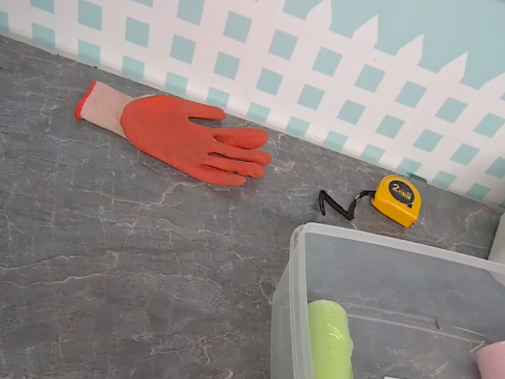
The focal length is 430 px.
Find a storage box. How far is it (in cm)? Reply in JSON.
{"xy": [433, 302], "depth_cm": 44.6}
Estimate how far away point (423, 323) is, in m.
0.463
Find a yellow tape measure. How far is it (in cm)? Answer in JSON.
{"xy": [395, 196], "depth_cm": 53.4}
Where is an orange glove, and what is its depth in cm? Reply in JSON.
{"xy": [216, 153], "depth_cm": 50.4}
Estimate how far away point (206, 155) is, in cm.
49.2
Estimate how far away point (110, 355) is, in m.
0.348
